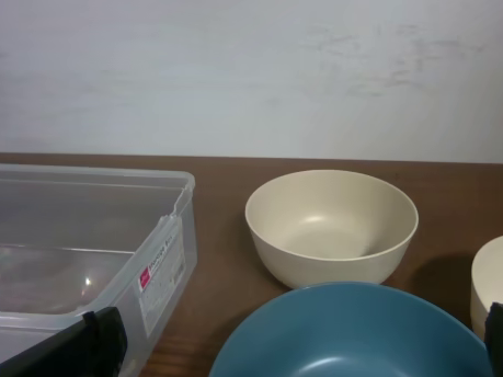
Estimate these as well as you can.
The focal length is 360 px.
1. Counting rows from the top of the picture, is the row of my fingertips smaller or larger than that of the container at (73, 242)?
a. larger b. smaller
a.
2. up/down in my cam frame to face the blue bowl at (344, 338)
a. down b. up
a.
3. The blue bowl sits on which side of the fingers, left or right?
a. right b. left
a.
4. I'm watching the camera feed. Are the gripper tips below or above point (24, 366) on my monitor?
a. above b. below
a.
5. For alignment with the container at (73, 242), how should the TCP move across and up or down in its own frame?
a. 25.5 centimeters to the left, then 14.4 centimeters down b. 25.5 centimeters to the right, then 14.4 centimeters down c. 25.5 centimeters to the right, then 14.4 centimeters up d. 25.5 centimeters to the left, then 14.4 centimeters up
a.
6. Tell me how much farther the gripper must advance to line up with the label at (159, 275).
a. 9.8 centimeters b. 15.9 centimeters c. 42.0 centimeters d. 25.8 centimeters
b.
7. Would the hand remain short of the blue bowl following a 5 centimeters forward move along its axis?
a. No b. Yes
b.
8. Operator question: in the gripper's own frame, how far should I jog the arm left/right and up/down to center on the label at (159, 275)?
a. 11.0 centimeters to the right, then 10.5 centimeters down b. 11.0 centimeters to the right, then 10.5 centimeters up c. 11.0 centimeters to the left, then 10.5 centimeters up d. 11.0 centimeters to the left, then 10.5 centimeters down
d.
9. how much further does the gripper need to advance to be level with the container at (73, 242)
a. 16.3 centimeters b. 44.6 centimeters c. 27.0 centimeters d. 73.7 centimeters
c.
